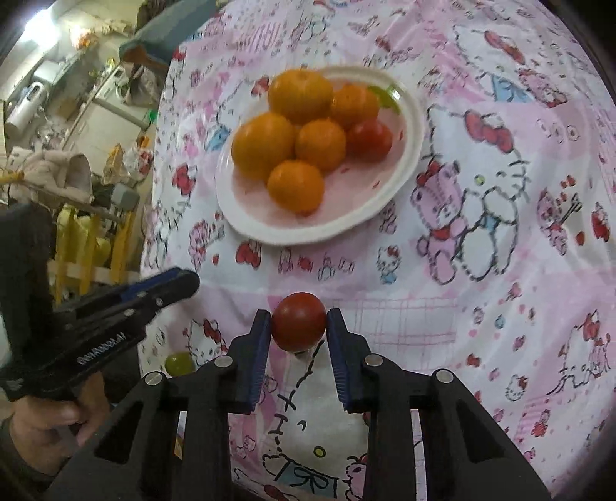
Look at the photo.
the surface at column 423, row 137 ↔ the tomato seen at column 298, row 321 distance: 15.3 centimeters.
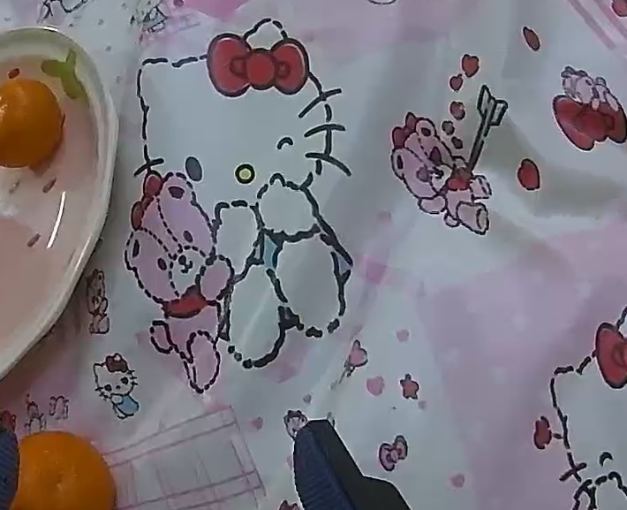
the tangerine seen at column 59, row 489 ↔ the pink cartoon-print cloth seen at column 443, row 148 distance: 17.8 centimeters.
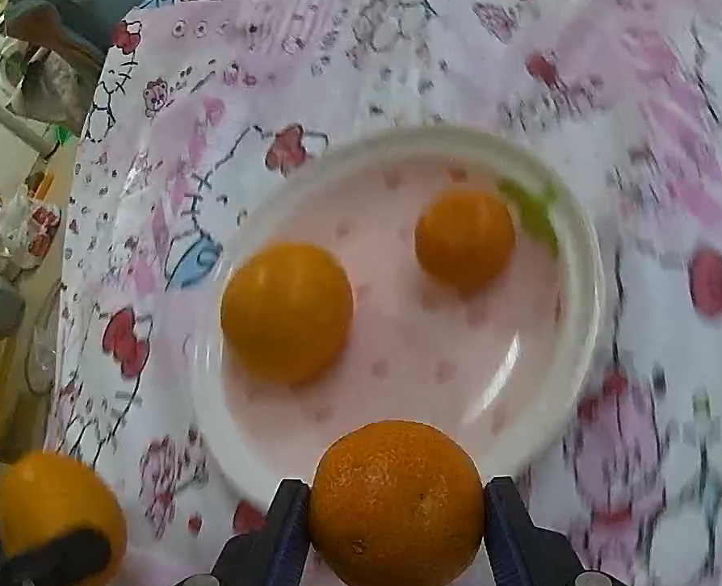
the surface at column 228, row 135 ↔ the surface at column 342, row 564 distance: 31.5 centimeters.
